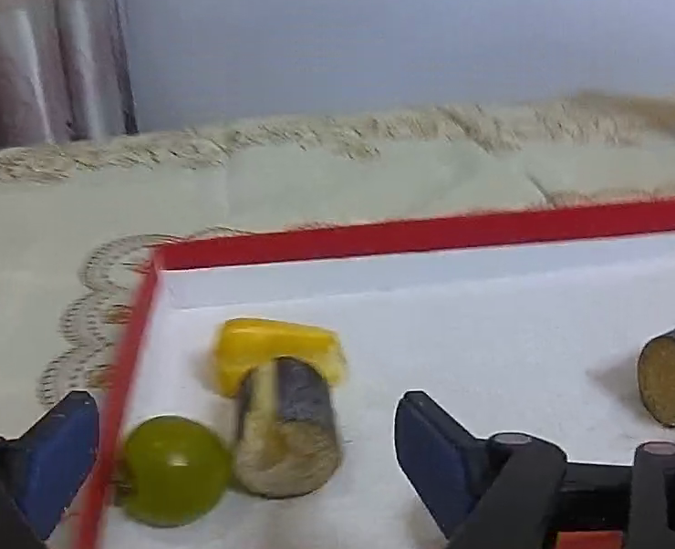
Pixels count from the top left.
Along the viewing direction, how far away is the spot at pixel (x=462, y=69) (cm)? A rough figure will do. 112 centimeters.
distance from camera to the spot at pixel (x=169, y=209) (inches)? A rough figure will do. 17 inches.
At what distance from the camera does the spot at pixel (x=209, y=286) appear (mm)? 319 millimeters.
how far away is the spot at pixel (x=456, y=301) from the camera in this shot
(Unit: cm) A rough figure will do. 32 centimeters.
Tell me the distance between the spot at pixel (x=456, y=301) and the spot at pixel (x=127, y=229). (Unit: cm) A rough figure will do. 21 centimeters.
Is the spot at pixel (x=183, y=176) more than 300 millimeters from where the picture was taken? Yes.
